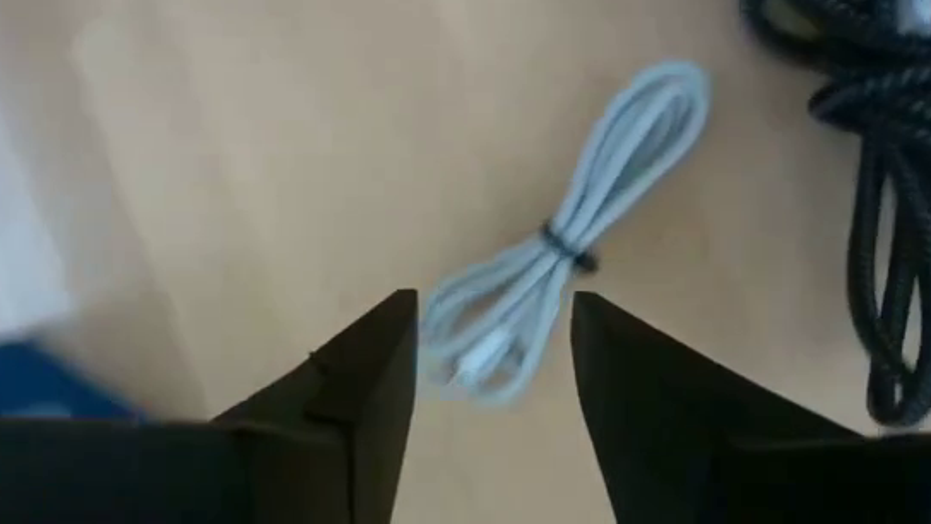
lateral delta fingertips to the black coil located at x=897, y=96 Should be 9.3 cm to the right.
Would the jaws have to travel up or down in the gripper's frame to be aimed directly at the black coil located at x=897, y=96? It's up.
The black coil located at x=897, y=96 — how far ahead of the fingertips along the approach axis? About 3.1 cm along the axis.
